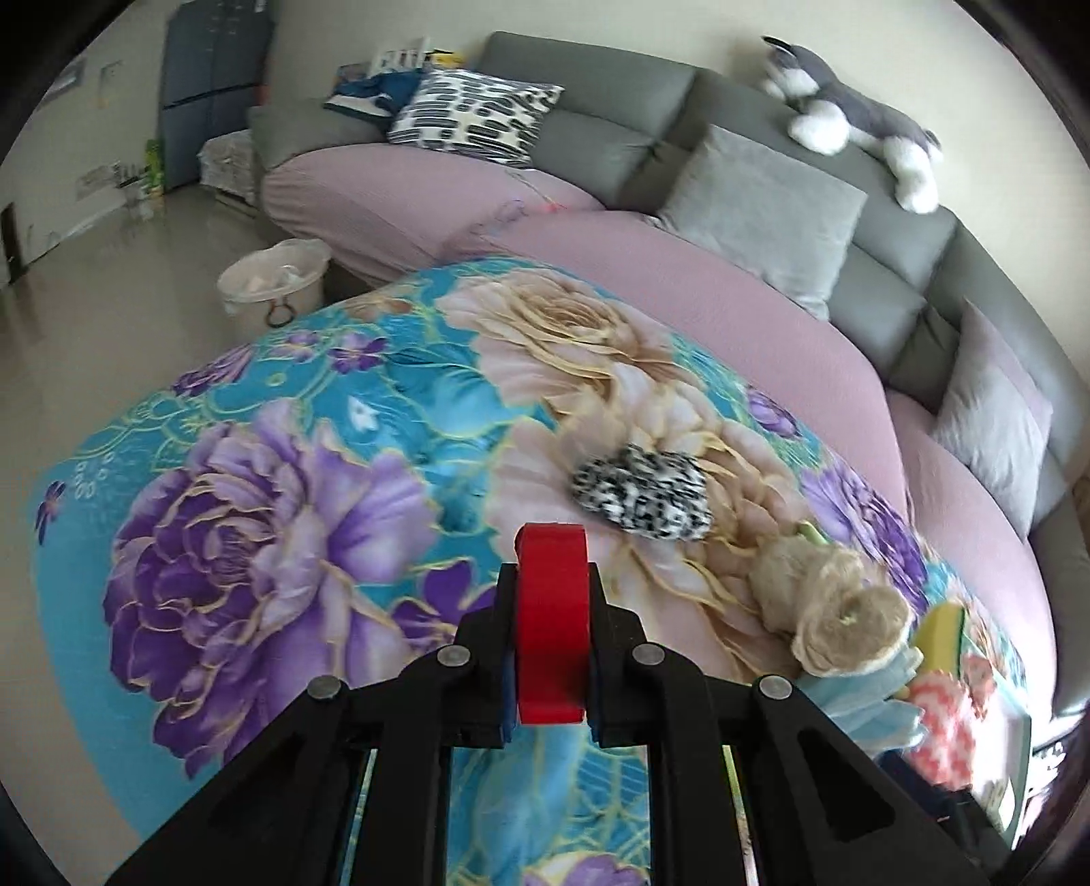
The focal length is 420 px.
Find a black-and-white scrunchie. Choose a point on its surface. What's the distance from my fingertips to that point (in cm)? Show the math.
Where the fingertips would meet: pixel (542, 578), depth ≈ 13.1 cm
Black-and-white scrunchie: pixel (652, 493), depth ≈ 22.3 cm
Forward = object depth - fingertip depth = 22.3 - 13.1 = 9.2 cm
Right of the fingertips ≈ 6.0 cm
Down from the fingertips ≈ -2.1 cm
Total distance = √(forward² + right² + down²) = √(9.2² + 6.0² + (-2.1)²) = 11.2 cm
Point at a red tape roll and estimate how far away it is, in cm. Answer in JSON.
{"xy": [554, 573], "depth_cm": 8.6}
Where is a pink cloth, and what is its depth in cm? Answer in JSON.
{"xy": [387, 207], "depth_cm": 60.5}
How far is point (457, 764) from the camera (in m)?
0.144
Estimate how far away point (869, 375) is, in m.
0.602
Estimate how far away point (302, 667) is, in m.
0.149
